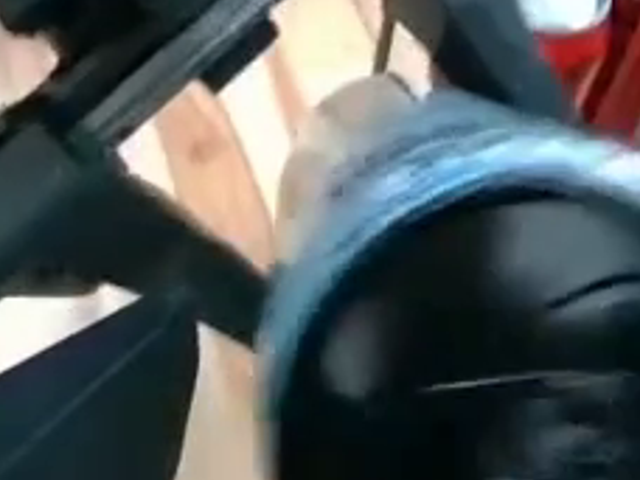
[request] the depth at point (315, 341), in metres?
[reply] 0.100
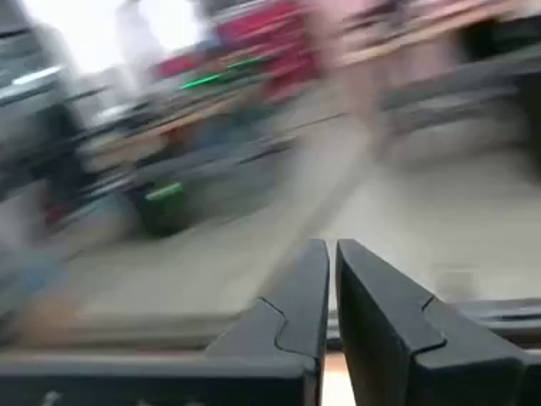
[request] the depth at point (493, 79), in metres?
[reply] 2.324
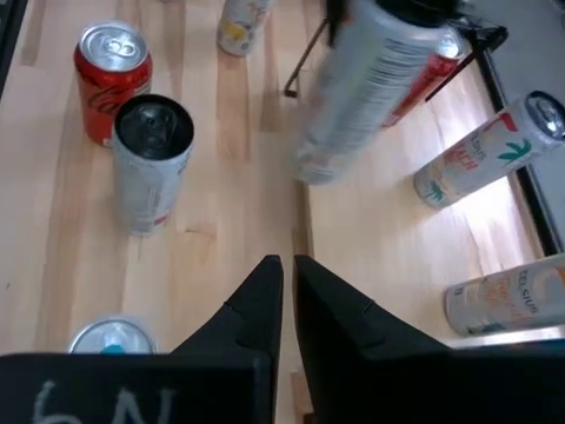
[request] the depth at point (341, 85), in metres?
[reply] 0.228
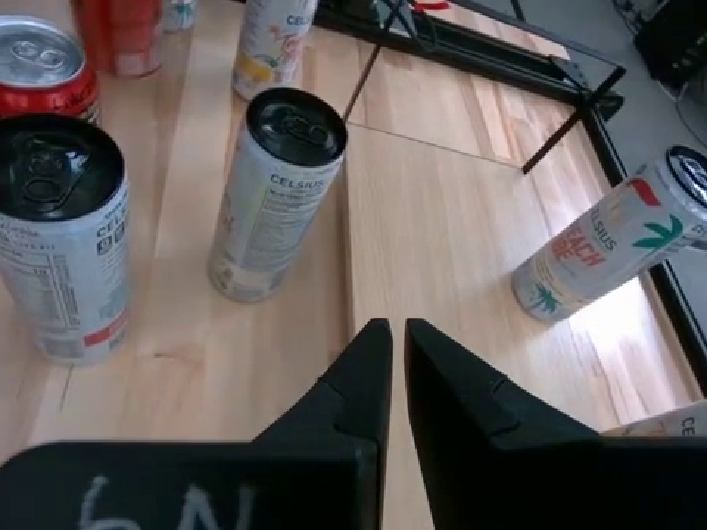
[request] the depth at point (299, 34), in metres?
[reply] 0.411
